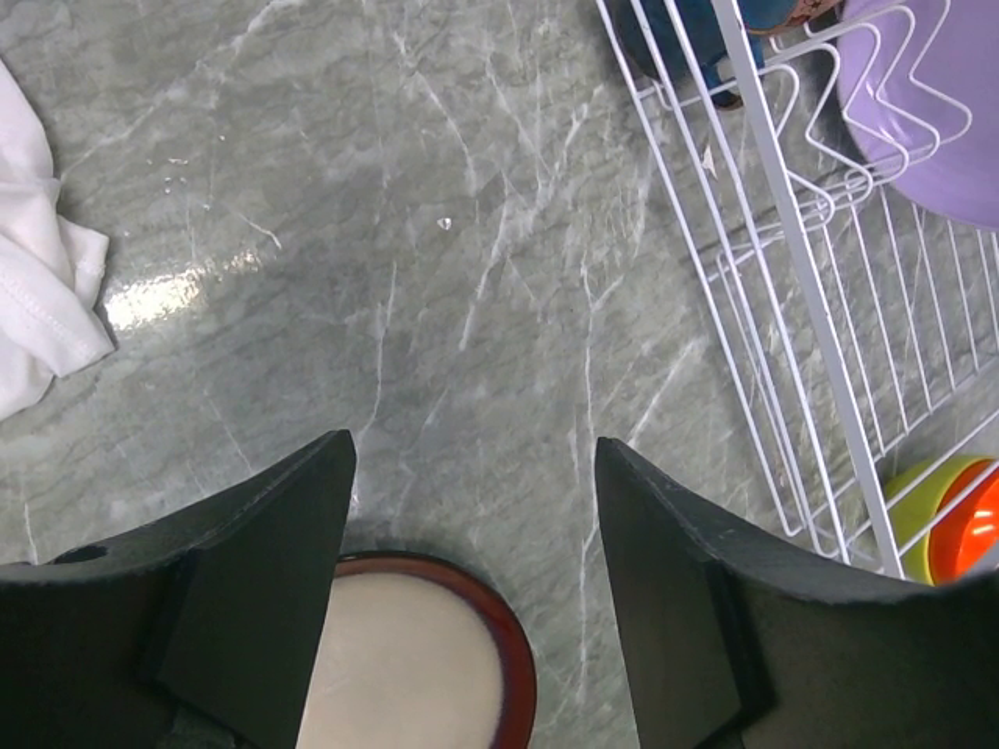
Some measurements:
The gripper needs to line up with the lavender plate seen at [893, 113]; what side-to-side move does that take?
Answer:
Lining my fingers up with the lavender plate takes a sideways move of 0.250 m to the right.
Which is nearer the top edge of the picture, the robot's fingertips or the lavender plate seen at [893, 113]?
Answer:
The lavender plate seen at [893, 113] is closer to the top edge than the robot's fingertips.
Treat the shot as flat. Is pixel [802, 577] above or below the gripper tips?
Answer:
Pixel [802, 577] appears below the gripper tips in the shot.
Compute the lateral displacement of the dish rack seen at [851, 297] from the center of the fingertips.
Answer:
In the left-right direction, the dish rack is displaced from the claw by 0.261 m to the right.
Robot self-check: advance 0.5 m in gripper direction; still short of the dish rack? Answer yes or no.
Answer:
no
